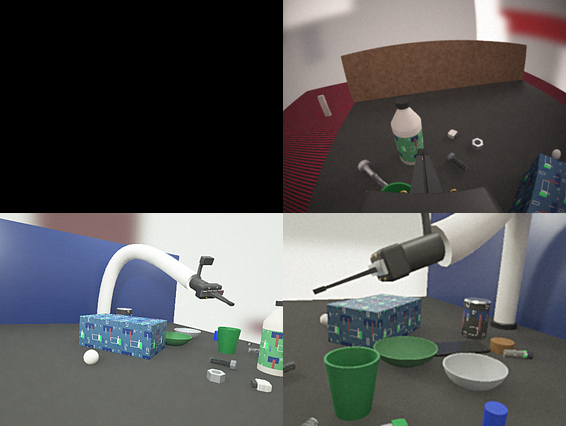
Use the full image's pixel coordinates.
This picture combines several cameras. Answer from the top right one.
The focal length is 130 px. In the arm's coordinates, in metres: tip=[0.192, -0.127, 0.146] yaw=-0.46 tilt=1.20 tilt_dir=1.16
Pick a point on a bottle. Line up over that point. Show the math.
Bottle: pixel (407, 131)
Spot straight below the gripper: (426, 192)
Error right in the image ≈ -0.031 m
Error up in the image ≈ 0.084 m
Image right, in the arm's axes = (cos(yaw), sin(yaw)) = (cos(-0.46), sin(-0.46)) = (0.896, -0.444)
Image up, in the arm's axes = (-sin(yaw), cos(yaw)) = (0.444, 0.896)
Move = error right · image right + error up · image up = -0.031 · (0.896, -0.444) + 0.084 · (0.444, 0.896) = (0.010, 0.089) m
New position = tip + move = (0.192, -0.127) + (0.010, 0.089) = (0.202, -0.038) m
Length of the move = √(0.010² + 0.089²) = 0.090 m
Lined up before the move (within 0.02 m)? 0.090 ≥ 0.02, so no
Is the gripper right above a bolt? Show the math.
Bolt: pixel (456, 161)
Spot straight below the gripper: (426, 192)
Error right in the image ≈ 0.080 m
Error up in the image ≈ 0.070 m
Image right, in the arm's axes = (cos(yaw), sin(yaw)) = (cos(-0.46), sin(-0.46)) = (0.896, -0.444)
Image up, in the arm's axes = (-sin(yaw), cos(yaw)) = (0.444, 0.896)
Move = error right · image right + error up · image up = 0.080 · (0.896, -0.444) + 0.070 · (0.444, 0.896) = (0.103, 0.027) m
New position = tip + move = (0.192, -0.127) + (0.103, 0.027) = (0.295, -0.100) m
Length of the move = √(0.103² + 0.027²) = 0.106 m
Lined up (within 0.02 m)? 0.106 ≥ 0.02, so no
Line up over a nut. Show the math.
Nut: pixel (478, 142)
Spot straight below the gripper: (426, 192)
Error right in the image ≈ 0.166 m
Error up in the image ≈ 0.133 m
Image right, in the arm's axes = (cos(yaw), sin(yaw)) = (cos(-0.46), sin(-0.46)) = (0.896, -0.444)
Image up, in the arm's axes = (-sin(yaw), cos(yaw)) = (0.444, 0.896)
Move = error right · image right + error up · image up = 0.166 · (0.896, -0.444) + 0.133 · (0.444, 0.896) = (0.208, 0.045) m
New position = tip + move = (0.192, -0.127) + (0.208, 0.045) = (0.400, -0.082) m
Length of the move = √(0.208² + 0.045²) = 0.213 m
Lined up before the move (within 0.02 m)? 0.213 ≥ 0.02, so no
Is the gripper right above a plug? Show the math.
Plug: pixel (453, 134)
Spot straight below the gripper: (426, 192)
Error right in the image ≈ 0.094 m
Error up in the image ≈ 0.176 m
Image right, in the arm's axes = (cos(yaw), sin(yaw)) = (cos(-0.46), sin(-0.46)) = (0.896, -0.444)
Image up, in the arm's axes = (-sin(yaw), cos(yaw)) = (0.444, 0.896)
Move = error right · image right + error up · image up = 0.094 · (0.896, -0.444) + 0.176 · (0.444, 0.896) = (0.162, 0.116) m
New position = tip + move = (0.192, -0.127) + (0.162, 0.116) = (0.354, -0.011) m
Length of the move = √(0.162² + 0.116²) = 0.199 m
Lined up (within 0.02 m)? 0.199 ≥ 0.02, so no
